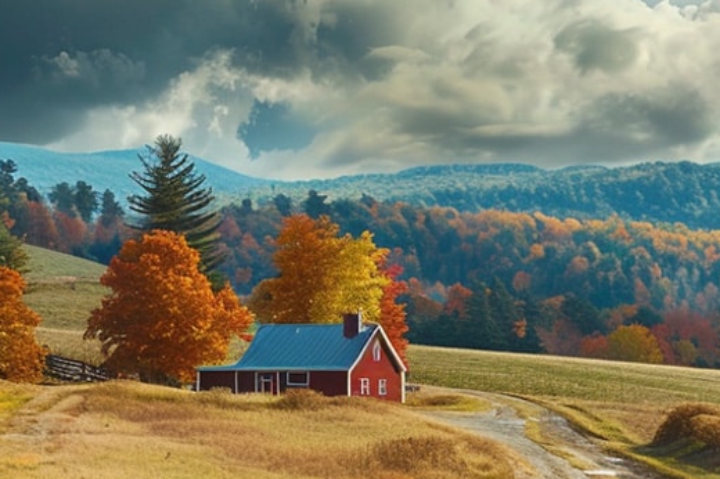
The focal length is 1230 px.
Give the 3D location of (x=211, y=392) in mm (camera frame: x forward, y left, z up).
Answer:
(75835, 9065, -9381)

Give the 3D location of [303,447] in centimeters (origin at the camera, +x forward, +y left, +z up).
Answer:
(5199, 234, -880)

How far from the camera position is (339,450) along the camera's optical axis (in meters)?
51.1

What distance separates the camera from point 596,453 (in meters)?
64.7

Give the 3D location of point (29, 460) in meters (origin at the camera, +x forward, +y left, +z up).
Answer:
(41.72, 11.00, -7.39)

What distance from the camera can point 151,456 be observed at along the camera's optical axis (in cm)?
4612

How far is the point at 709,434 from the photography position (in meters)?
61.7

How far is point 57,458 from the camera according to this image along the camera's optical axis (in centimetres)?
4309

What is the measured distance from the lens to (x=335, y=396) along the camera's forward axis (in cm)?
7919

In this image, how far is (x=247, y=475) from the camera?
4219cm

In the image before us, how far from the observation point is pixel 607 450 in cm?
6644

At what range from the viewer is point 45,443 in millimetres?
47758
